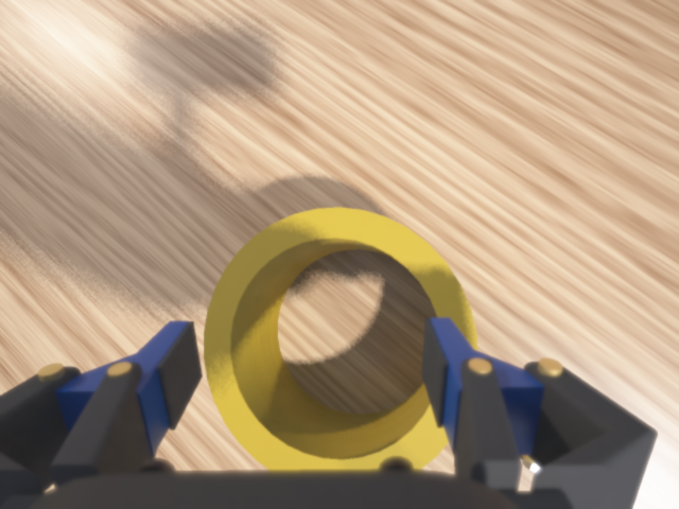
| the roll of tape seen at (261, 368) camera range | 0.167 meters |
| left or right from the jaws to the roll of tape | left |
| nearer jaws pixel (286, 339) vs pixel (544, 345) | pixel (286, 339) |
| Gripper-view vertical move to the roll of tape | down |
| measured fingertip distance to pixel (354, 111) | 0.125 meters |
